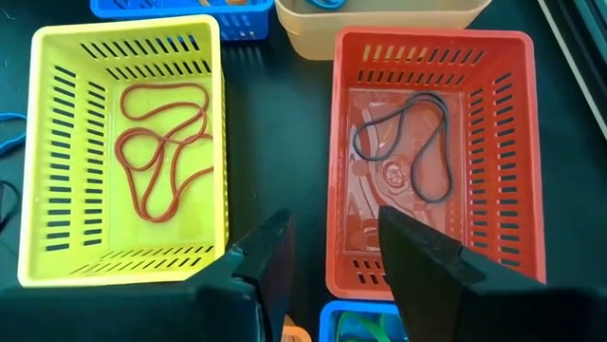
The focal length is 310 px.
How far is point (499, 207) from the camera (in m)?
0.188
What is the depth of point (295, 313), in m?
0.215
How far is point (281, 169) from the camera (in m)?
0.229
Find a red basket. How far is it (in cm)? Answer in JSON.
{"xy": [469, 65], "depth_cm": 20.0}
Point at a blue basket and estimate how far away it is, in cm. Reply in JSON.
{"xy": [243, 19], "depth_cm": 19.6}
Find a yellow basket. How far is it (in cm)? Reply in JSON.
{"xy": [89, 243], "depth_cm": 20.7}
